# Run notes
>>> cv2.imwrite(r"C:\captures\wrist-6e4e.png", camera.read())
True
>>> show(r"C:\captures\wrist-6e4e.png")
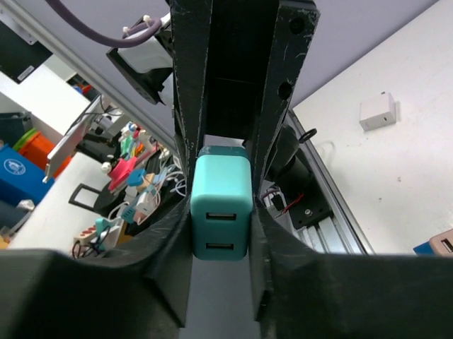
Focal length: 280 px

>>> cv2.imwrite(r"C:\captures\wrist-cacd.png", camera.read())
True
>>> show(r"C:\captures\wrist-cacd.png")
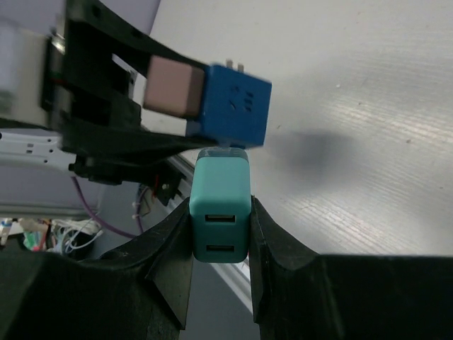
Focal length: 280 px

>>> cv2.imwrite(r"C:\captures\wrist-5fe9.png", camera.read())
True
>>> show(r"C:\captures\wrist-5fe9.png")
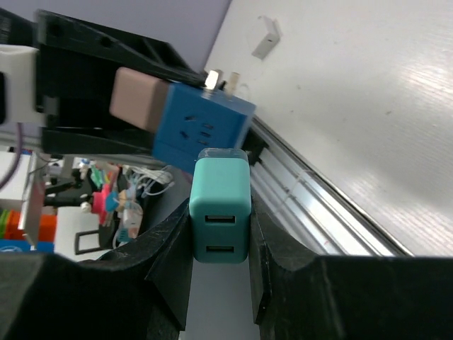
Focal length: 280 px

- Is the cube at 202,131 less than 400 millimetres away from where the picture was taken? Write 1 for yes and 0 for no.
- 1
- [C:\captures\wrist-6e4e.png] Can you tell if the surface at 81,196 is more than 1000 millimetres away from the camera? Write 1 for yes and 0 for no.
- 1
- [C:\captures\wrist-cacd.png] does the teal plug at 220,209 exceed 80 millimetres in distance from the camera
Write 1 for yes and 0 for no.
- 1
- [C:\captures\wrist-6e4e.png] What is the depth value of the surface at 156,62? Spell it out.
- three hundred eighty millimetres
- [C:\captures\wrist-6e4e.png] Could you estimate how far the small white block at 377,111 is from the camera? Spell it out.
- four hundred ninety-three millimetres
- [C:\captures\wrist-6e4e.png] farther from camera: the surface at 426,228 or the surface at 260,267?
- the surface at 426,228
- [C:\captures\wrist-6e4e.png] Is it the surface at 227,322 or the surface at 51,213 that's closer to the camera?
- the surface at 227,322
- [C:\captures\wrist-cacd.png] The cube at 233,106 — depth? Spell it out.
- two hundred twenty-nine millimetres
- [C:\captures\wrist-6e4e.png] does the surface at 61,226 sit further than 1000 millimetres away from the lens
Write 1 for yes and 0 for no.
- 1
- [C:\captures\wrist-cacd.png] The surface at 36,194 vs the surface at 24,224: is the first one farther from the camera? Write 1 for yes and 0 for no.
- 0
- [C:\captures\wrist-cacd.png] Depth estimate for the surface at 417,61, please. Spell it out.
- two hundred thirty-nine millimetres
